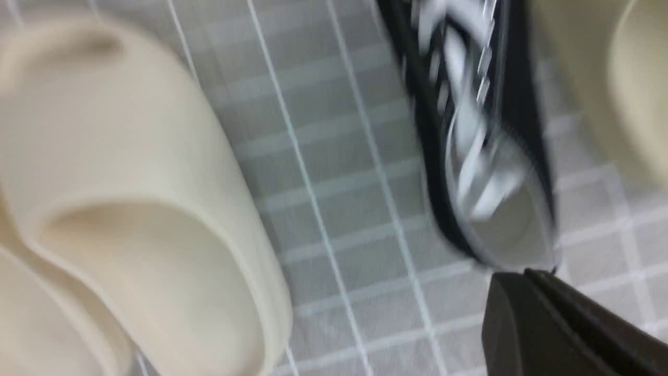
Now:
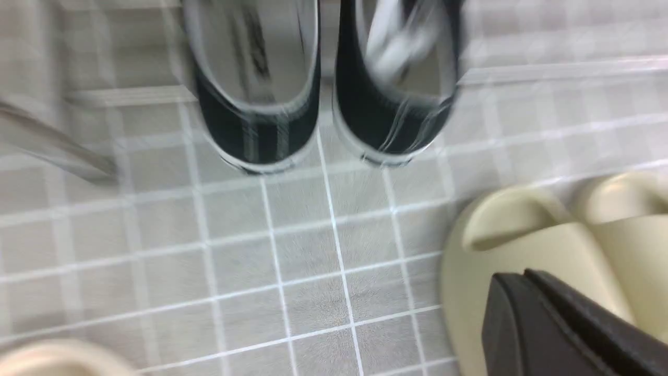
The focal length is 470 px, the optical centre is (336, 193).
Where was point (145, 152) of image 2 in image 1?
out of view
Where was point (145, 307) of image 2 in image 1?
out of view
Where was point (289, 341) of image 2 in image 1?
out of view
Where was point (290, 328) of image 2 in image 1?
out of view
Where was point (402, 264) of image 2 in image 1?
out of view
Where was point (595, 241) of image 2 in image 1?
out of view
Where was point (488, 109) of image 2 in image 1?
out of view
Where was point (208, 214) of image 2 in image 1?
out of view
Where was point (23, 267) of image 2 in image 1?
out of view
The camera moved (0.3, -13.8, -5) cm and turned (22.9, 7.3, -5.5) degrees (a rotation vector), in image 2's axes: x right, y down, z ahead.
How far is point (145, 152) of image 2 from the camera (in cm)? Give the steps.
Match in image 1: out of view, so can't triangulate
Estimated depth ≈ 35.2 cm
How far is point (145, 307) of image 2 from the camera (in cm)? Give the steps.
Match in image 1: out of view, so can't triangulate
Estimated depth ≈ 34.0 cm
